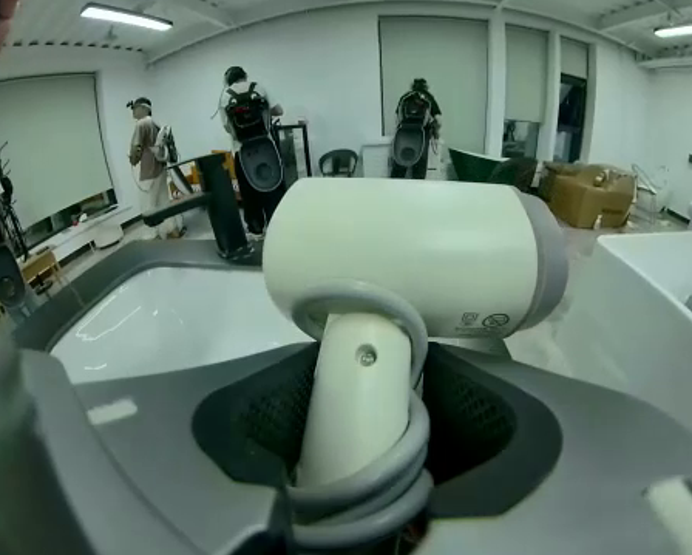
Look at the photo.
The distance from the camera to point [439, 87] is 242.9 cm.
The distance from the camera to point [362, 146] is 264.2 cm.
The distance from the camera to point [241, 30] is 224.2 cm.
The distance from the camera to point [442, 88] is 243.3 cm.
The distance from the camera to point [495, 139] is 261.3 cm.
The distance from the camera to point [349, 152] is 300.7 cm.
